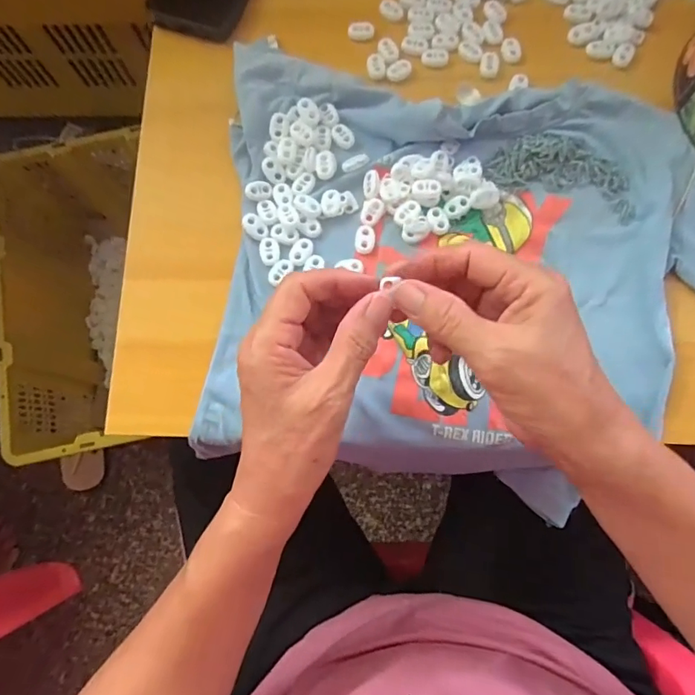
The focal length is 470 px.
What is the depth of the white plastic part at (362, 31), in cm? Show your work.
Opposite edges: (347, 31), (374, 31)
Physical span ≈ 2.4 cm
Span in the image = 374 − 347 = 27 px
Depth = focal length × physical span / span in the image = 470 × 2.4 / 27 = 41.8 cm
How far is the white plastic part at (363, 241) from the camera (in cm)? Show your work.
Opposite edges: (365, 224), (365, 254)
Physical span ≈ 2.3 cm
Span in the image = 254 − 224 = 30 px
Depth = focal length × physical span / span in the image = 470 × 2.3 / 30 = 36.0 cm
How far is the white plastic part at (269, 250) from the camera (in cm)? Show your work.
Opposite edges: (269, 237), (269, 266)
Physical span ≈ 2.3 cm
Span in the image = 266 − 237 = 29 px
Depth = focal length × physical span / span in the image = 470 × 2.3 / 29 = 37.3 cm
